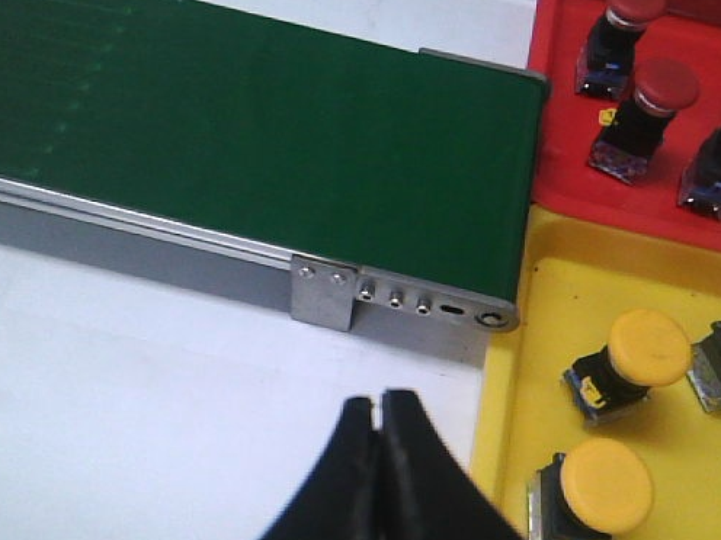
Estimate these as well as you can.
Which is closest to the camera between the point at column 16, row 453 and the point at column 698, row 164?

The point at column 16, row 453

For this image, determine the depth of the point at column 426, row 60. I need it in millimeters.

Roughly 412 mm

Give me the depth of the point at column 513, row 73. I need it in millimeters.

Roughly 412 mm

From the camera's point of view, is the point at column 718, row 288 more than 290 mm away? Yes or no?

Yes

